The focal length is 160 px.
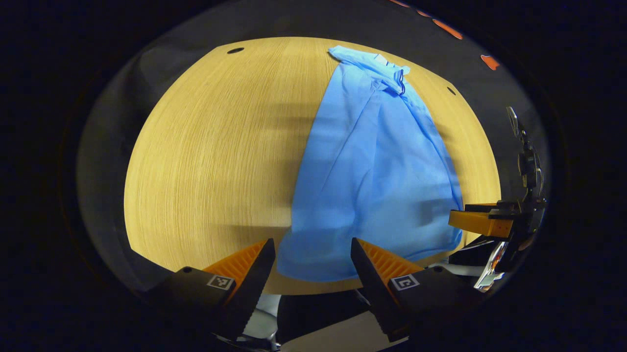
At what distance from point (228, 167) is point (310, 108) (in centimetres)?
15.1

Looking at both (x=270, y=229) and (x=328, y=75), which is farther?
(x=328, y=75)

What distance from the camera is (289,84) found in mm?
227

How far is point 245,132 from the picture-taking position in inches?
7.51

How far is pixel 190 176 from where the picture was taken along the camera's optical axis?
16.5 cm

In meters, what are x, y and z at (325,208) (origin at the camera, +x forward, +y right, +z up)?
(0.171, 0.015, -0.037)

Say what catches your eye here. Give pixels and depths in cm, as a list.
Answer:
- light blue polo shirt [377, 166]: 19.5 cm
- wooden table [210, 156]: 17.6 cm

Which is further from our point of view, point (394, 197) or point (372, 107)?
point (372, 107)

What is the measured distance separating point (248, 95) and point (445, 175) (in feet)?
1.230

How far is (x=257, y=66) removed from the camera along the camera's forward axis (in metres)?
0.239

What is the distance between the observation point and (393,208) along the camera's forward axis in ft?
0.599

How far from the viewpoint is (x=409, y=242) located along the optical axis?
172mm

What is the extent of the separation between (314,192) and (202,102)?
0.885ft

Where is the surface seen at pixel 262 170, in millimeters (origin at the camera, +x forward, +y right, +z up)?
(181, -60, 12)

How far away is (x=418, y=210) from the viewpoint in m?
0.186

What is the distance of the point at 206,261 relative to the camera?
140 millimetres

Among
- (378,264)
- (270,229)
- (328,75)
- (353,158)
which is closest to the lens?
(378,264)

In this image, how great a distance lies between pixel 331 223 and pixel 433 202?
171 millimetres
